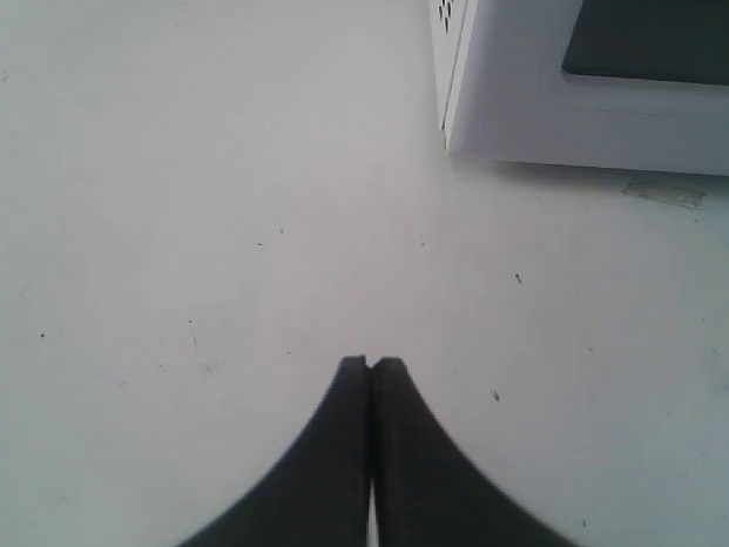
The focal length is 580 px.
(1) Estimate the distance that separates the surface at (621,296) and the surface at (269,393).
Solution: ~19.8 centimetres
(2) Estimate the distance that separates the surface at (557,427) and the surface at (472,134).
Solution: ~17.9 centimetres
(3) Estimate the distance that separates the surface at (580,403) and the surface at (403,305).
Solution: ~9.6 centimetres
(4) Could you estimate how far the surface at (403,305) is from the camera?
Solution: ~30.6 centimetres
